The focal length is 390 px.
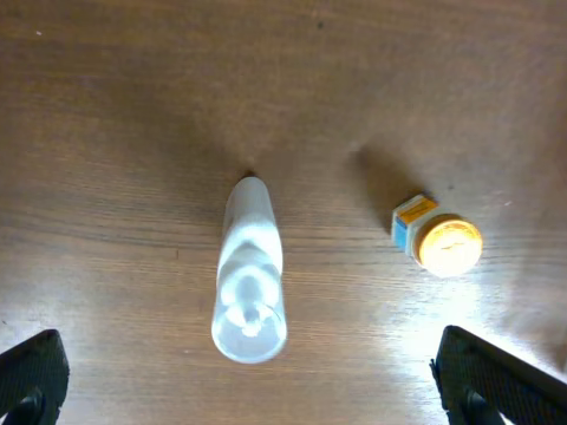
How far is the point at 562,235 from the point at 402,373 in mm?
171

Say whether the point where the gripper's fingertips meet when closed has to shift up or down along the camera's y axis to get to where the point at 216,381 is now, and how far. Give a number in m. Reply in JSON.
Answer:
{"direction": "down", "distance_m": 0.112}

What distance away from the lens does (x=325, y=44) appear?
0.260 metres

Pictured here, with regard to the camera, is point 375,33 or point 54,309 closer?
point 375,33

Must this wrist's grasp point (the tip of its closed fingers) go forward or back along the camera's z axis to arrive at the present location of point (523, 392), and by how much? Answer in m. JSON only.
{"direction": "back", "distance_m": 0.026}

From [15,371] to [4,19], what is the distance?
0.843 ft

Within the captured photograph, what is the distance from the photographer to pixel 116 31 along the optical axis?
0.242 meters

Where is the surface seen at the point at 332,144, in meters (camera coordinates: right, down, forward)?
(0.034, -0.048, 0.275)

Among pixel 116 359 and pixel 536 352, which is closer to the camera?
pixel 116 359

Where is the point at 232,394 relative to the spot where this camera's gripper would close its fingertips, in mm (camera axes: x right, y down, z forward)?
(-37, 126, 236)

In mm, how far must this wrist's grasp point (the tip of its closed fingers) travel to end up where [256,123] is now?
196

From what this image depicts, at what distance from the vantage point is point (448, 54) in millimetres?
270

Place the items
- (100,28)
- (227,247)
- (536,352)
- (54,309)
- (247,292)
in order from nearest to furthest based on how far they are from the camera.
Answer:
(247,292) → (227,247) → (100,28) → (54,309) → (536,352)

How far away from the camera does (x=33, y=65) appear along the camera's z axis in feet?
0.793

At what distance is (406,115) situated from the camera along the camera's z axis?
0.909 feet

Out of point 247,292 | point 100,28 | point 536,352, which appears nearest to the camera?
point 247,292

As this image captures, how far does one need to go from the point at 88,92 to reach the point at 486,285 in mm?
336

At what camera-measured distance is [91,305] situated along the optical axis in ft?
0.956

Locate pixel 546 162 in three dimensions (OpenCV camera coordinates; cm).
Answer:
(19.3, -3.7, 29.6)

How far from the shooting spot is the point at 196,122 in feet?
0.857

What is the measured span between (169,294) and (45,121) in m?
0.154

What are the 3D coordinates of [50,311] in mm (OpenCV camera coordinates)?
(-185, 78, 289)

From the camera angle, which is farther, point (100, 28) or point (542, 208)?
point (542, 208)

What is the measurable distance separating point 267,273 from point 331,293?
5.86 inches

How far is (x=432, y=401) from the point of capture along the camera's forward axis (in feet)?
1.165

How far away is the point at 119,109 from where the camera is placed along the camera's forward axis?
0.834 ft

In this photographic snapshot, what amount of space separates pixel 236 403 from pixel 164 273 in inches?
5.46
